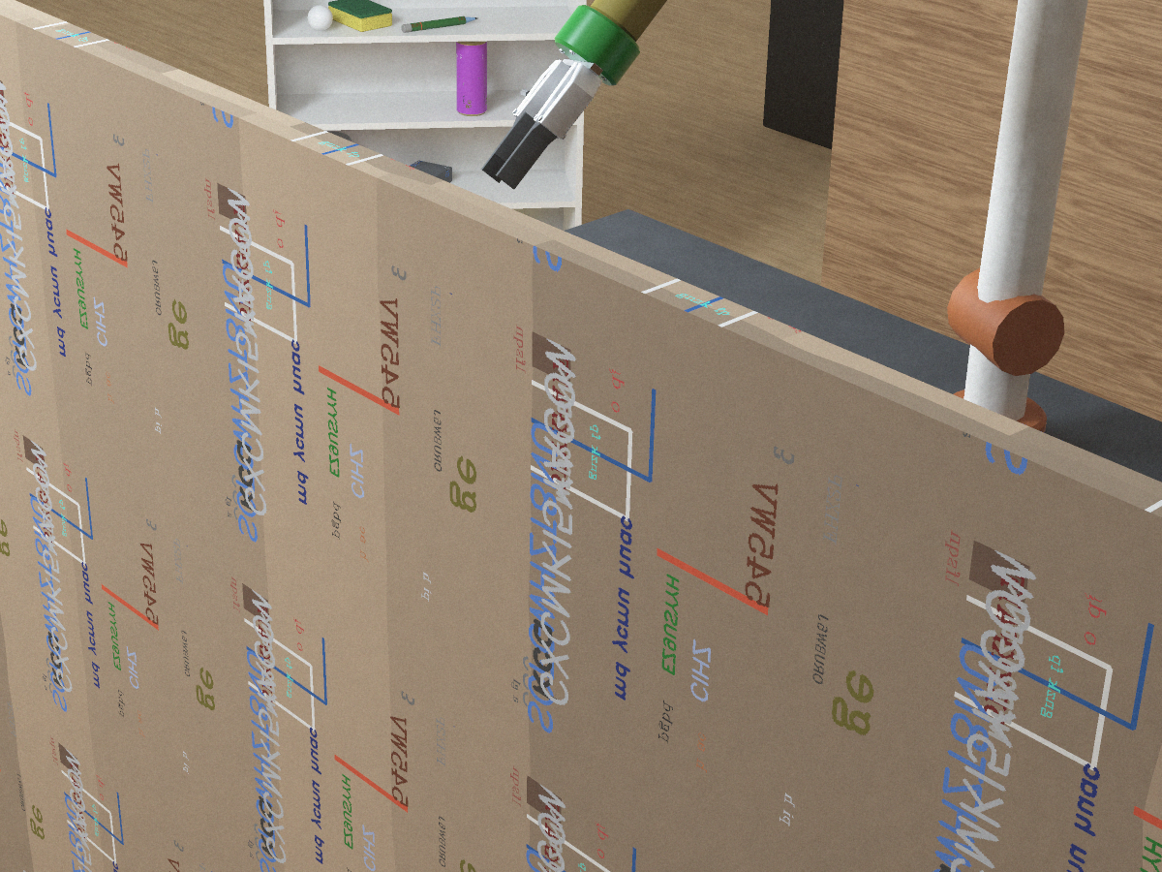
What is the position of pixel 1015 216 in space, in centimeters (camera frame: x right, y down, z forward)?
(37.8, -19.1, 181.4)

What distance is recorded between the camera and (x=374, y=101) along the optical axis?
146.21 inches

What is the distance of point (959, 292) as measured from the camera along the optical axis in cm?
189.5

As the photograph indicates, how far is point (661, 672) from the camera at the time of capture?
0.86m

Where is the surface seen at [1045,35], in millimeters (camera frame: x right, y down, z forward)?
(388, -334, 1739)

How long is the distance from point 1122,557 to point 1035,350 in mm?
1221

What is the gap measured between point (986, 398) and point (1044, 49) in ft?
1.07

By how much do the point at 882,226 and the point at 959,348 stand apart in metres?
1.66

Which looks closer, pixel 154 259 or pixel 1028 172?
pixel 154 259

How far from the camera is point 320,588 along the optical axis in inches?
41.24

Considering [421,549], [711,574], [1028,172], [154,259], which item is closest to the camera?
[711,574]

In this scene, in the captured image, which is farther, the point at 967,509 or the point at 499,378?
the point at 499,378

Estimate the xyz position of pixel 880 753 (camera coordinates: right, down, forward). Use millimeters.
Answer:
(112, 119, 782)

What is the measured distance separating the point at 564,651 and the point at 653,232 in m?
1.52

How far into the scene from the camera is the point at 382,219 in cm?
91.0

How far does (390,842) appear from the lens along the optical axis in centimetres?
107.4

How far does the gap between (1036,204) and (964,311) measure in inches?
4.93

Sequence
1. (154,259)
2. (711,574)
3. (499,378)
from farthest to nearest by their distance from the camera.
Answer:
(154,259)
(499,378)
(711,574)

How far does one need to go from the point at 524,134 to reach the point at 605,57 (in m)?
0.10

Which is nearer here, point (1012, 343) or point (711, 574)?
point (711, 574)

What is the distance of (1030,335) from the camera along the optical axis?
1.85 meters

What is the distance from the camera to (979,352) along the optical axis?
6.183 feet

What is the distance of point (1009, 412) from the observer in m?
1.90
